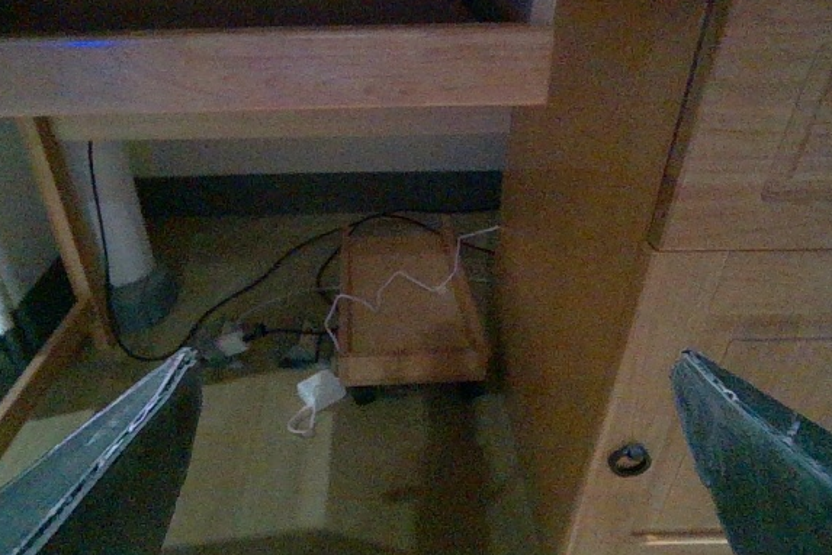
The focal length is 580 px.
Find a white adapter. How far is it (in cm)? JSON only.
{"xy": [314, 391], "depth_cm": 96.6}
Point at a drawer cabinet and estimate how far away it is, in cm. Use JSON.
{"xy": [749, 323], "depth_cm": 47.2}
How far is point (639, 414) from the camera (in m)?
0.528
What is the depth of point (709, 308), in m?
0.464
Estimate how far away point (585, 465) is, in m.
0.579
